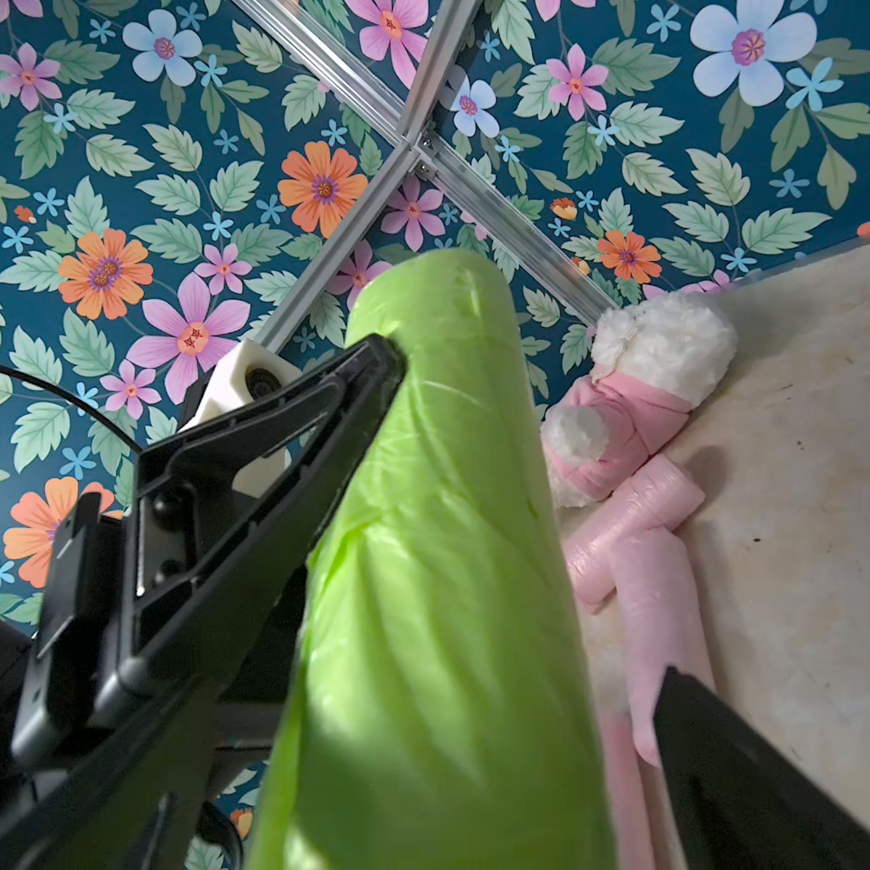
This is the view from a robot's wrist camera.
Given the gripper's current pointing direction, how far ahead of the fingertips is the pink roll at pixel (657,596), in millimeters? approx. 182 millimeters
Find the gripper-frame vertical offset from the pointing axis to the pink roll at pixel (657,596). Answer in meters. down by 0.153 meters
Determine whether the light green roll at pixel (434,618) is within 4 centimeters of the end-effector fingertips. yes
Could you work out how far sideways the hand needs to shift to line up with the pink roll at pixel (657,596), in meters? right by 0.155 meters
